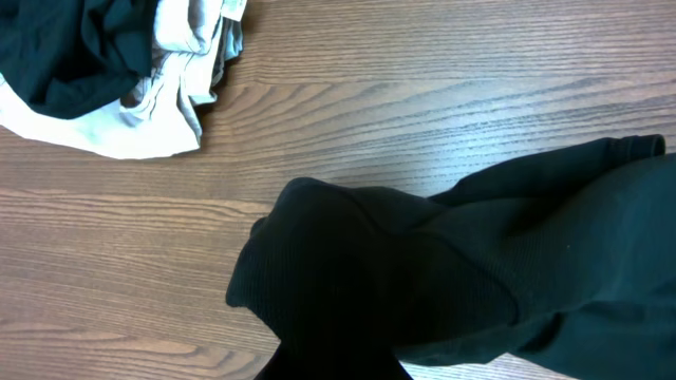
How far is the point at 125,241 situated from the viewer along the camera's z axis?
0.395 metres

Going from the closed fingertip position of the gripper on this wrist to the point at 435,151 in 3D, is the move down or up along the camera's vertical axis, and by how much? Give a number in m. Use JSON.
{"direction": "up", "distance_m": 0.071}

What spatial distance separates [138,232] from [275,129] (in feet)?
0.658

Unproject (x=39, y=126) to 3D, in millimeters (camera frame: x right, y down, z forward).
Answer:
(-297, -64, 336)

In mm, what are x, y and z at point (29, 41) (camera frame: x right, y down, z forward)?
(-235, -113, 258)

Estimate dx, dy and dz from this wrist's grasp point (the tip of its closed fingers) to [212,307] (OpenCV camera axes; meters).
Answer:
(-0.136, 0.093, 0.276)

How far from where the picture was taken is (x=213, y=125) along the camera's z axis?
372 mm

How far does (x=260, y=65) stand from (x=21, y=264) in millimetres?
392

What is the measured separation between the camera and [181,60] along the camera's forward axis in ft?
1.030

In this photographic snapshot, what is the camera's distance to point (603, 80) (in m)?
0.296

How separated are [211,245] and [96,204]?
15.9cm

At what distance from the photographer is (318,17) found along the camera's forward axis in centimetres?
34.9

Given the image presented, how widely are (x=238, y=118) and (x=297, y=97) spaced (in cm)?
6.9

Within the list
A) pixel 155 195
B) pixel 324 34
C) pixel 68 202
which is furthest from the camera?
pixel 68 202

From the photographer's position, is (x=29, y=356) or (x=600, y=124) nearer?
(x=600, y=124)

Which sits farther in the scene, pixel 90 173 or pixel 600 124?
pixel 90 173

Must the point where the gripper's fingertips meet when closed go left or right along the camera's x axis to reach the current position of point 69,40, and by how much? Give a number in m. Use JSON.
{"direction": "left", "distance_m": 0.198}

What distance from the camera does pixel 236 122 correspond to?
0.367 m

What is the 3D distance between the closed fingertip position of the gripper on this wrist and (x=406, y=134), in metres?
0.259

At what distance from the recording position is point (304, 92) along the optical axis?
35.2 centimetres

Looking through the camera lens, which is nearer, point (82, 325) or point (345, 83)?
point (345, 83)

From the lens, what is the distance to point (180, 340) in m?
0.379

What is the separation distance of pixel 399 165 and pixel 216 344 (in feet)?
0.900

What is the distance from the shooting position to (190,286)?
37.7 cm

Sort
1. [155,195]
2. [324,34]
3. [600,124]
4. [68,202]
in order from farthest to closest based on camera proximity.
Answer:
[68,202] → [155,195] → [324,34] → [600,124]

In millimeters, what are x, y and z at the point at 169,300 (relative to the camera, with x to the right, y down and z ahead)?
(-190, 123, 382)

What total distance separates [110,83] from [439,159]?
0.295m
